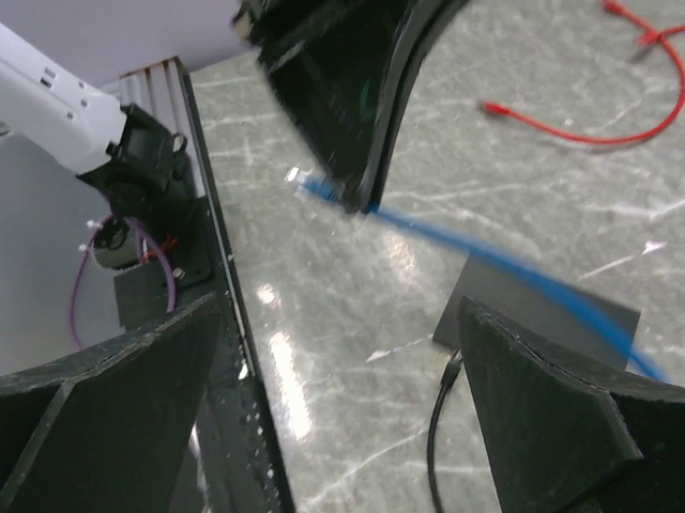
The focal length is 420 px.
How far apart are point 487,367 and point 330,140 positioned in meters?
0.13

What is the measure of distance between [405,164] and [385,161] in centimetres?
31.1

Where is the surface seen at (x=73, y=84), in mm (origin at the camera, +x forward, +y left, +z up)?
(348, 231, 142)

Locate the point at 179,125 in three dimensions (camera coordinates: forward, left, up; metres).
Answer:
(0.589, 0.240, 0.181)

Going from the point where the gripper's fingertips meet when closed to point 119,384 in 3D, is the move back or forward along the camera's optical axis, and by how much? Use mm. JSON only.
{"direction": "back", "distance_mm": 61}

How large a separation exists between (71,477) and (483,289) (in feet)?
1.23

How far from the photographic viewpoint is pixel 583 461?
6.8 centimetres

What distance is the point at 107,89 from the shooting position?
64.2 centimetres

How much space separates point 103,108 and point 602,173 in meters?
0.51

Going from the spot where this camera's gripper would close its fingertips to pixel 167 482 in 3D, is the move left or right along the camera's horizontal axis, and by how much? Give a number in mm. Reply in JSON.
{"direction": "left", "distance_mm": 43}

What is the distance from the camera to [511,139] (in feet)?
1.66

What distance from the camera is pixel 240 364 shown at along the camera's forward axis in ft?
1.41

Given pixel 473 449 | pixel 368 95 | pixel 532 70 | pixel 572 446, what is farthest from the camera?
pixel 532 70

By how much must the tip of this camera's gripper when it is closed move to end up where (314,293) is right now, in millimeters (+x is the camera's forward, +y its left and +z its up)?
(305, 34, -23)

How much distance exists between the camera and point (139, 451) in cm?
9.7

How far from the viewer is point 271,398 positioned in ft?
1.35

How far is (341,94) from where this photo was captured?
0.652 ft

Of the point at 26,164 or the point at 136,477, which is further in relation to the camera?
the point at 26,164

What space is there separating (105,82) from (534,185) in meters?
0.64

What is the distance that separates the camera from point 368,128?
7.88 inches

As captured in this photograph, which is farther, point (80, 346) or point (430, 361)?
point (80, 346)

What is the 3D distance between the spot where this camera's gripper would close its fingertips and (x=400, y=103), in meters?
0.11

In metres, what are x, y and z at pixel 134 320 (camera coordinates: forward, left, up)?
(0.462, 0.239, -0.073)

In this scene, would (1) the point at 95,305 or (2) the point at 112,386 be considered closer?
(2) the point at 112,386

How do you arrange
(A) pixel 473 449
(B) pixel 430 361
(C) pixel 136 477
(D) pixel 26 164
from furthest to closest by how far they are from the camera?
1. (D) pixel 26 164
2. (B) pixel 430 361
3. (A) pixel 473 449
4. (C) pixel 136 477

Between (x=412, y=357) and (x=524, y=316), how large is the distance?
11.2 centimetres

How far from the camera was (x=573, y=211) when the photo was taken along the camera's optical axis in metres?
0.46
